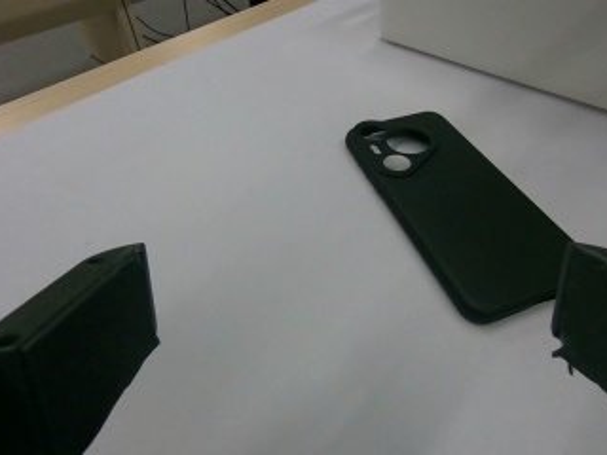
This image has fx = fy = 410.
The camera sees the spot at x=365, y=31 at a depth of 0.436 m.
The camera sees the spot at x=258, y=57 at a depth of 0.404 m.
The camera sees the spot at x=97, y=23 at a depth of 1.681 m.
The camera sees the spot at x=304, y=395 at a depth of 0.177 m.
